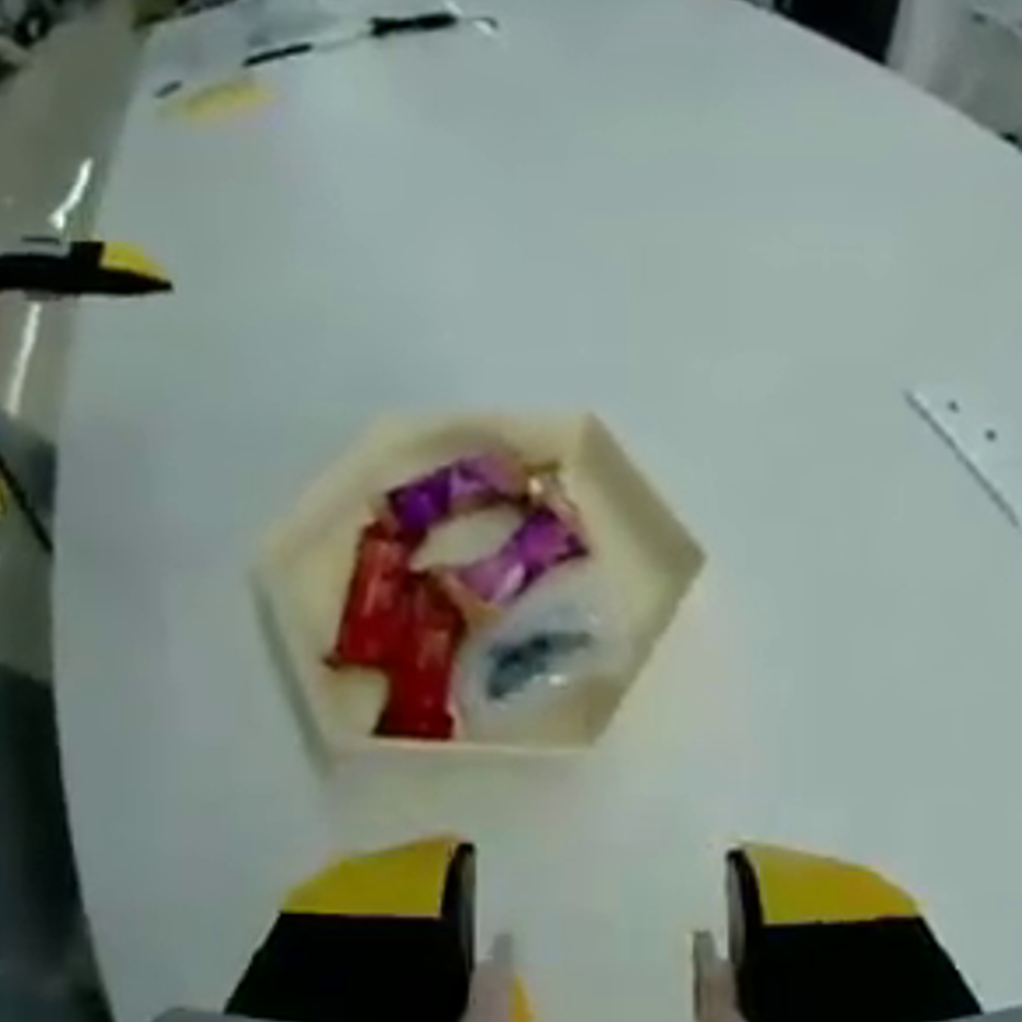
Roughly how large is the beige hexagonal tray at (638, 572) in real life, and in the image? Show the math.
Real size ≈ 22.0 cm
Opposite edges: (257, 590), (694, 579)
Apparent size = √((694 - 257)² + (590 - 579)²) = 437 px
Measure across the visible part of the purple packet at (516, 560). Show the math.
Real size ≈ 7.1 cm
Opposite edges: (457, 598), (573, 526)
Apparent size = √((573 - 457)² + (598 - 526)²) = 137 px
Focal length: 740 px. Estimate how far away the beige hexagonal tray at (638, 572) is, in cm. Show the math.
Depth = focal length · real size / apparent size = 740 · 22.0 / 437 = 37.3 cm
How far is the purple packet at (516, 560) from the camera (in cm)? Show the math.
Depth = focal length · real size / apparent size = 740 · 7.1 / 137 = 38.4 cm
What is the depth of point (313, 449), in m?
0.430
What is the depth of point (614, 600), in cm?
37.3
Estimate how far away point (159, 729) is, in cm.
31.5
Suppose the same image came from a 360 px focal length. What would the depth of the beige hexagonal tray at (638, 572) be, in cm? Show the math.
Depth = focal length · real size / apparent size = 360 · 22.0 / 437 = 18.1 cm
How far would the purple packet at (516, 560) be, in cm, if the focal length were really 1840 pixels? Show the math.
Depth = focal length · real size / apparent size = 1840 · 7.1 / 137 = 95.4 cm
